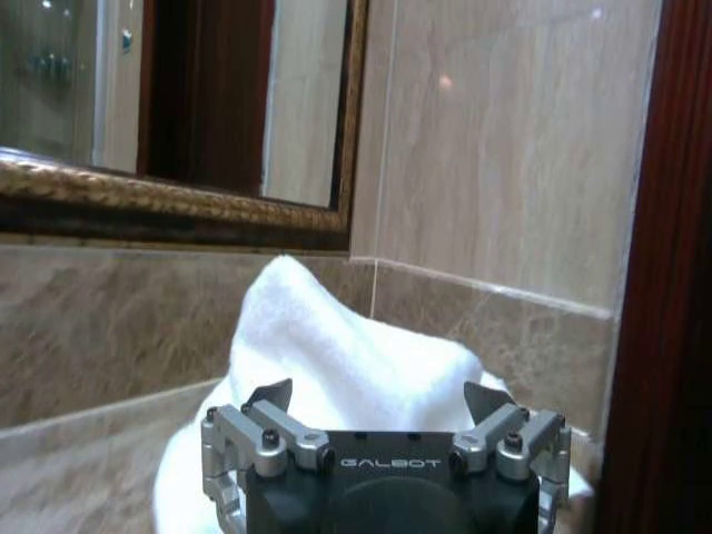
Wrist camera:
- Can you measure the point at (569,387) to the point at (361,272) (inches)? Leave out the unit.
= 12.5
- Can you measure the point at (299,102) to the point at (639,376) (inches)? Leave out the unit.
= 21.0
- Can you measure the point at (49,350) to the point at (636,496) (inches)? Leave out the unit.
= 23.0
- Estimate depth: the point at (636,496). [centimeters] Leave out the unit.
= 39.1
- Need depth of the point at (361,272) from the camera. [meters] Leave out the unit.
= 0.600
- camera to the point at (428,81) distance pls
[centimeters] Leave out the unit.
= 56.5
